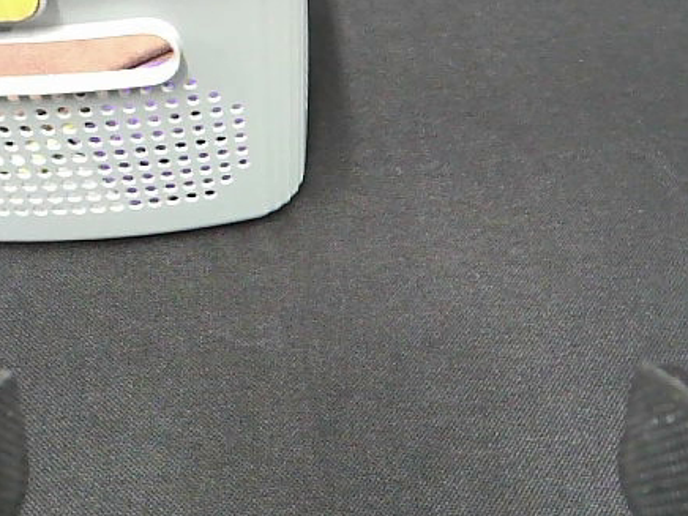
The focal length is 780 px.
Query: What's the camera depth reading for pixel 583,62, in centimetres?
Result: Estimated at 52.9 cm.
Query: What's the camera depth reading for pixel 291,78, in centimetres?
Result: Estimated at 36.9 cm.
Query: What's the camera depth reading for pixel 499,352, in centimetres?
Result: Estimated at 39.7 cm.
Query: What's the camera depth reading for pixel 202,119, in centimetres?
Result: Estimated at 36.6 cm.
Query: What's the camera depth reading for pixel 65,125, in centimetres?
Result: Estimated at 35.7 cm.
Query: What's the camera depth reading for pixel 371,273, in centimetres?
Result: Estimated at 42.3 cm.
